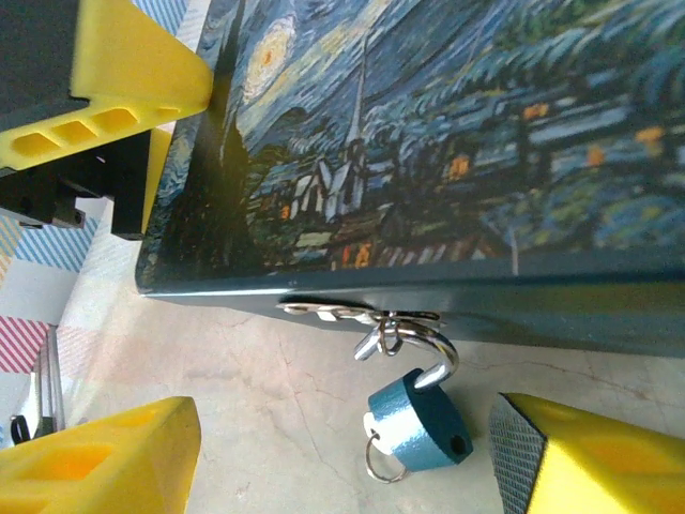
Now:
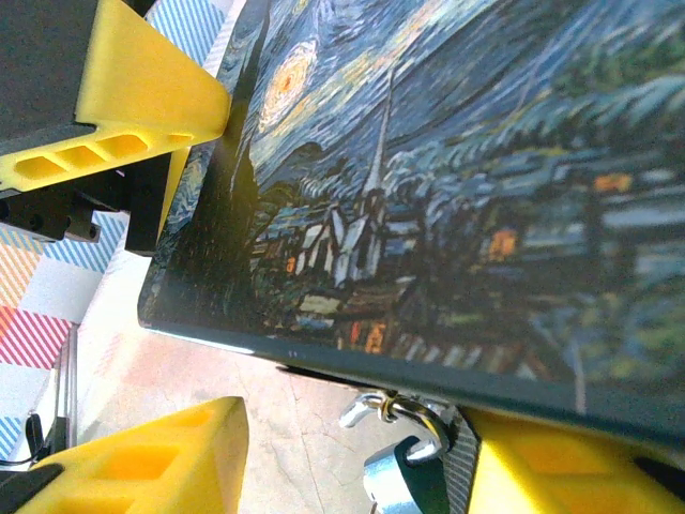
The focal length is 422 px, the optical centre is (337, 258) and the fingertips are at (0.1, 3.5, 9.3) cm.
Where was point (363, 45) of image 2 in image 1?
[338, 18]
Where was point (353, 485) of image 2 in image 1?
[347, 430]
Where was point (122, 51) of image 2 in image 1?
[109, 29]
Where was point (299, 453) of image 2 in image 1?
[293, 411]
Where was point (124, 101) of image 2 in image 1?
[115, 76]
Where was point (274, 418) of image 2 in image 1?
[267, 383]
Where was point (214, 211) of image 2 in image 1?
[206, 179]
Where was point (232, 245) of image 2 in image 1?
[228, 206]
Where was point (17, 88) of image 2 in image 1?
[12, 67]
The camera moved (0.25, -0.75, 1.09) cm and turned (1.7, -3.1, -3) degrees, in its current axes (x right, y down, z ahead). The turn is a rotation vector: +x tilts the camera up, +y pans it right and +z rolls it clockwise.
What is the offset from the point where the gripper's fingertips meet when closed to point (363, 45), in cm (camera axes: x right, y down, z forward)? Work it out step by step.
Same point in image 1: (338, 18)
Lens distortion: small
Without the rotation = (338, 18) rotated by (-1.7, 3.1, 3) degrees = (373, 35)
Disparity in x = 373 - 363 = 10 px
Pixels from centre = 373 - 337 = 36 px
Depth = (focal length * move right - pixels from centre * move ahead) / disparity = (422 * 0.25 - 36 * 1.09) / 10 = (105.5 - 39.24) / 10 = 66.26 / 10 = 6.6 cm
Right of the camera = (x - centre x) * depth / focal length = (363 - 337) * 6.6 / 422 = 0.4 cm
Down from the camera = (y - centre y) * depth / focal length = (45 - 258) * 6.6 / 422 = -3.3 cm
Offset = (right, down, depth) - fingertips = (0.4, -3.3, 6.6) - (0.1, 3.5, 9.3) = (0.3, -6.8, -2.7) cm
Between the fingers? no
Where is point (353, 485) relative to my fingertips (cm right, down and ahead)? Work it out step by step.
Same point in image 1: (347, 430)
Lens distortion: small
Without the rotation = (347, 430) rotated by (-1.7, 3.1, 3) degrees = (361, 446)
Disparity in y = 446 - 485 = -39 px
Pixels from centre = 446 - 258 = 188 px
Depth = (focal length * move down - pixels from centre * move ahead) / disparity = (422 * (-0.75) - 188 * 1.09) / (-39) = (-316.5 - 204.92) / (-39) = -521.42 / (-39) = 13.4 cm
Right of the camera = (x - centre x) * depth / focal length = (353 - 337) * 13.4 / 422 = 0.5 cm
Down from the camera = (y - centre y) * depth / focal length = (485 - 258) * 13.4 / 422 = 7.2 cm
Offset = (right, down, depth) - fingertips = (0.5, 7.2, 13.4) - (0.1, 3.5, 9.3) = (0.4, 3.7, 4.1) cm
Between the fingers? no
